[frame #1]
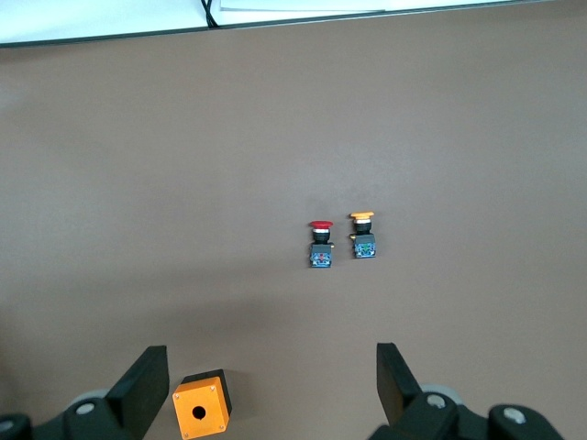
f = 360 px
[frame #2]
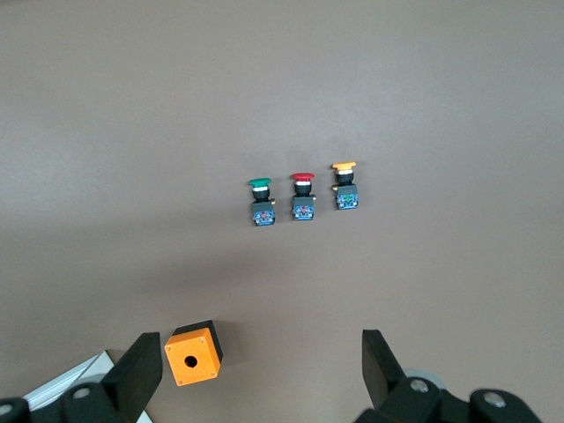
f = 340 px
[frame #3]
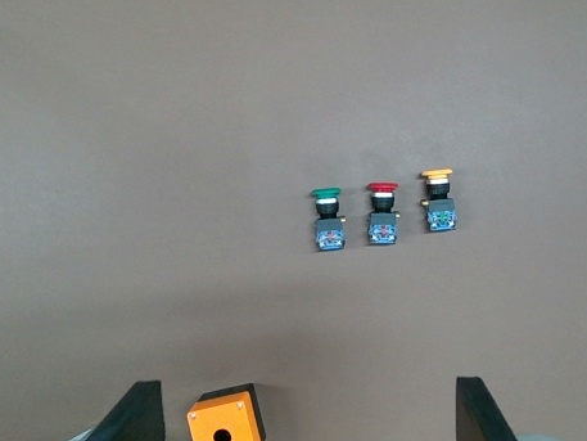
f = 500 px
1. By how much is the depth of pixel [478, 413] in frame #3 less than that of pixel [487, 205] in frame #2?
47.1 cm
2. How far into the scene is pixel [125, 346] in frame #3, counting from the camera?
around 68.9 cm
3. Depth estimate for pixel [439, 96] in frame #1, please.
around 61.6 cm
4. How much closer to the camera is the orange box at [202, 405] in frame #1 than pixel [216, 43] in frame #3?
9.6 cm
